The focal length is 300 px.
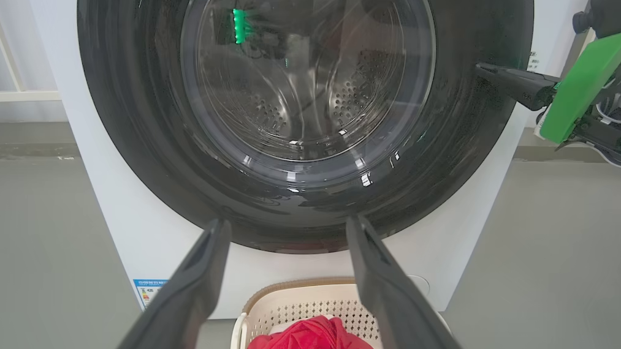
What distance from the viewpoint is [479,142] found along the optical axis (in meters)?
0.38

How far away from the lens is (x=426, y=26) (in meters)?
0.35

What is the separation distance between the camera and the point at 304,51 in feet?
1.25

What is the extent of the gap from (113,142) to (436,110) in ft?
1.31

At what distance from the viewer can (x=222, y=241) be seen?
92mm

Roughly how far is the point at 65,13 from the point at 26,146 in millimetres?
1319

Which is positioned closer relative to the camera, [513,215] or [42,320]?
[42,320]

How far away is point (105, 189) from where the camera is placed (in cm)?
41.3

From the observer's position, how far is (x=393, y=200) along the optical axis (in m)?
0.42

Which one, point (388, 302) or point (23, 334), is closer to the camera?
point (388, 302)

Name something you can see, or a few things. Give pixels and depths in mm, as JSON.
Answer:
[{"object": "washing machine door", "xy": [120, 112], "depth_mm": 337}]

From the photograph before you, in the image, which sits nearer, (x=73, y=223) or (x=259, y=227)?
(x=259, y=227)

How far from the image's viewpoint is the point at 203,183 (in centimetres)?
39.5

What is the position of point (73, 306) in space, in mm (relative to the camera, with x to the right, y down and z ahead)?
(-513, 286, 600)

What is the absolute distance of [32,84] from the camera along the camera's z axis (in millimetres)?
1276

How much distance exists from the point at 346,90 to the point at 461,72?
0.448ft

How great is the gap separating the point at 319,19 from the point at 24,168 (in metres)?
1.44

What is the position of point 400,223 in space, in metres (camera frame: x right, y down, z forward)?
(0.129, 0.072, 0.428)
